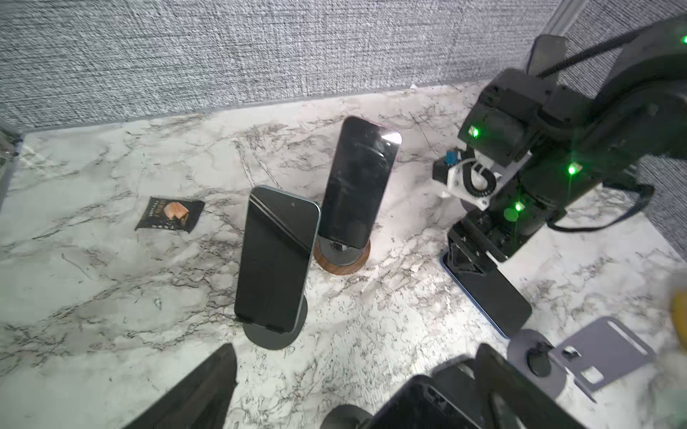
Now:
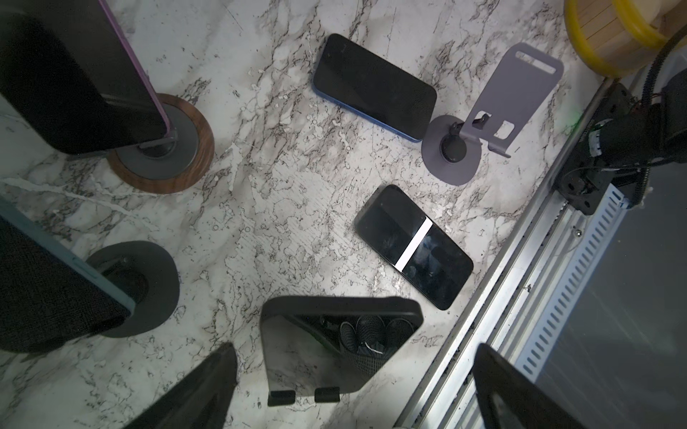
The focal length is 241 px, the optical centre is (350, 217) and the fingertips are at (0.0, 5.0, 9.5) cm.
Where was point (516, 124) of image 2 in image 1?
[606, 376]
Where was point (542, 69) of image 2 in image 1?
[635, 347]
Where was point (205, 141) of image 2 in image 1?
[364, 256]
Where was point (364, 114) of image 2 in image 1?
[468, 294]
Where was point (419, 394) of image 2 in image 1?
out of view
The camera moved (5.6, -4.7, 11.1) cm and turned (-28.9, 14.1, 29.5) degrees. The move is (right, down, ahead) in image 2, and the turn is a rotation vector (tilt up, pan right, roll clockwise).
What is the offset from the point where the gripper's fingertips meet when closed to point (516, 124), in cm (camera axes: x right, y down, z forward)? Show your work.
Match in image 1: (606, 376)
Lens distortion: small
Without the rotation = (606, 376) rotated by (28.9, -14.1, -29.5) degrees = (502, 132)
Disparity in x = 502 - 516 = -14 px
Pixels from centre = 502 - 350 = 152 px
Depth = (focal length × move right - pixels from centre × move ahead) / disparity = (241 × 5.6 - 152 × 11.1) / (-14) = (1349.6 - 1687.2) / (-14) = -337.6 / (-14) = 24.1 cm
Right of the camera ≈ 16.6 cm
Down from the camera ≈ -8.8 cm
Offset = (right, down, depth) - fingertips = (16.6, -8.8, 24.1) - (0.0, 5.0, 9.5) = (16.6, -13.8, 14.6) cm
Would the fingertips close on that exact spot? no
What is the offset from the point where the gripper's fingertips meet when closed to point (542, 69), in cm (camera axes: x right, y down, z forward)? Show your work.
Match in image 1: (635, 347)
Lens distortion: small, but non-square pixels can throw off triangulation
Depth by eye ≈ 20.7 cm
Right of the camera ≈ 16.5 cm
Down from the camera ≈ -12.1 cm
Offset = (right, down, depth) - fingertips = (16.5, -12.1, 20.7) - (0.0, 5.0, 9.5) = (16.5, -17.1, 11.2) cm
Would the fingertips close on that exact spot? no
